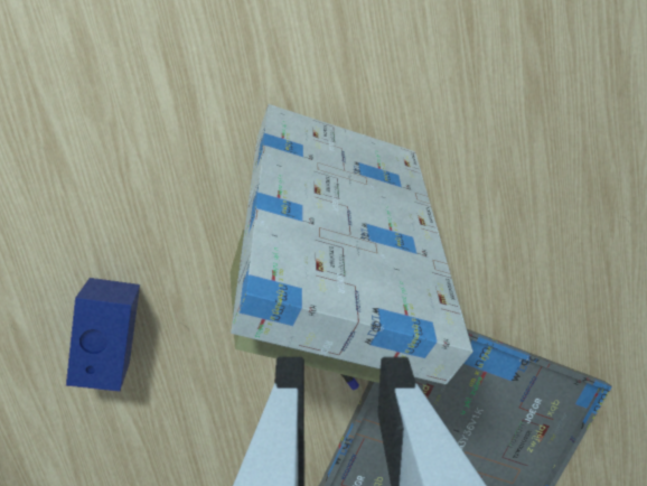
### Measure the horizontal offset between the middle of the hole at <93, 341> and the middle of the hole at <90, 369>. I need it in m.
0.022

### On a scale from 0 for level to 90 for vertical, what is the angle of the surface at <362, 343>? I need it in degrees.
26

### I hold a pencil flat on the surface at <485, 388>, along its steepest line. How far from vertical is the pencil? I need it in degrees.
90

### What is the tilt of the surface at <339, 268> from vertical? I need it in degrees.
26

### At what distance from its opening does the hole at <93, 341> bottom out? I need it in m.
0.004

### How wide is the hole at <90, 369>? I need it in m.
0.007

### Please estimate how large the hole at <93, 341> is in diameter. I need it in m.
0.019

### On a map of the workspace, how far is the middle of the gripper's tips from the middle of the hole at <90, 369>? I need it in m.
0.172

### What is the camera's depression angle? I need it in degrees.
73

